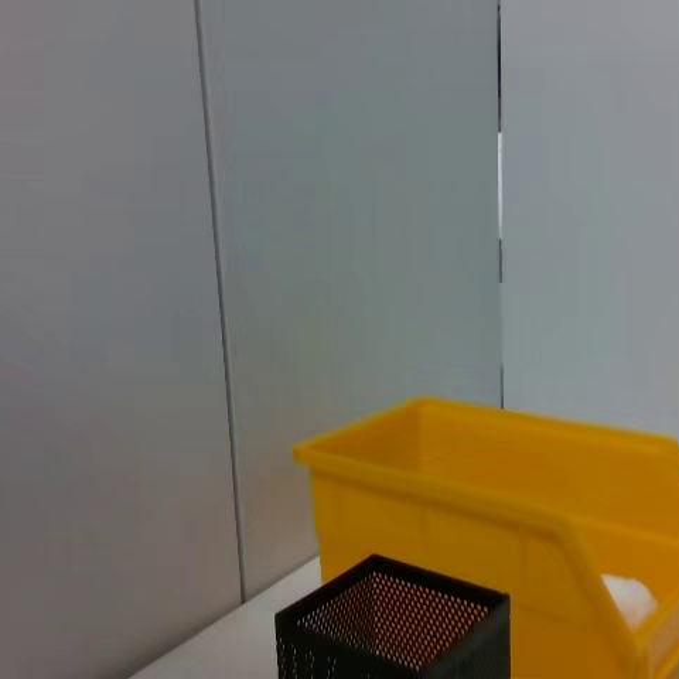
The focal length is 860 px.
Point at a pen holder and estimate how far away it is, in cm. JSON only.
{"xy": [393, 623], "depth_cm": 40.6}
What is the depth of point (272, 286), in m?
0.60
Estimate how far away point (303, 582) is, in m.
0.62
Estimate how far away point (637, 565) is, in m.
0.53
